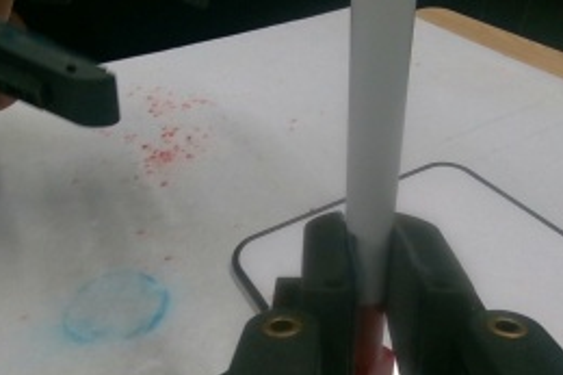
**Wider than 7.4 centimetres? I mean the blue scribble at (120,304).**
No.

**From the camera, how far is the blue scribble at (120,304)?**
About 22.4 centimetres.

